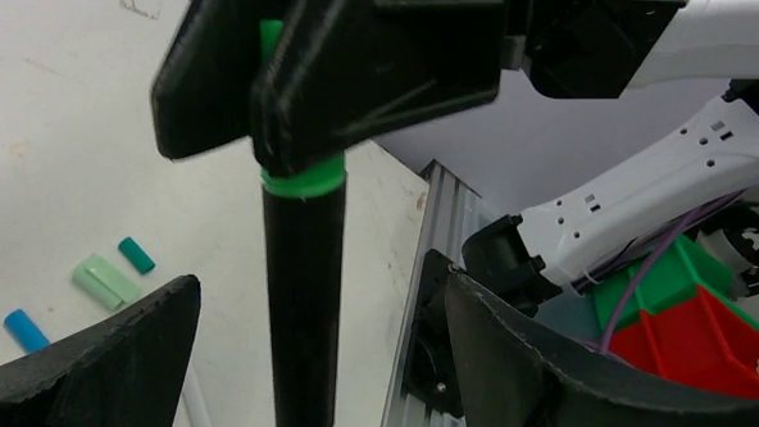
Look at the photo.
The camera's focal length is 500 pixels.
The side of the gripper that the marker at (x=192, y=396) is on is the left.
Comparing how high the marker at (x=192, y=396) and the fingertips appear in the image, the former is lower.
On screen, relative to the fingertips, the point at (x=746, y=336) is lower.
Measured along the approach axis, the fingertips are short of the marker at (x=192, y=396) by 4.9 centimeters.
